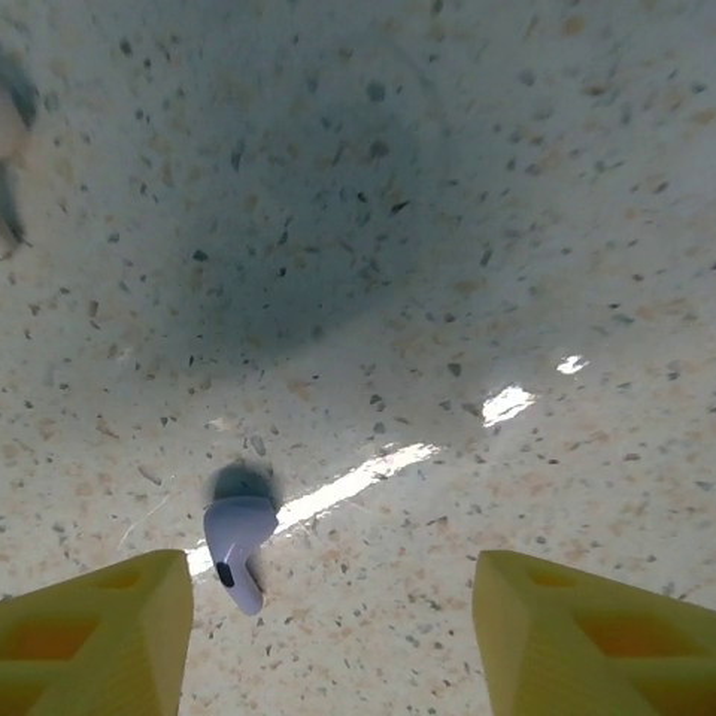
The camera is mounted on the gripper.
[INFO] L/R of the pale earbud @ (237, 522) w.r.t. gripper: left
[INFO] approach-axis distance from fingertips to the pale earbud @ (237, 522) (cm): 3
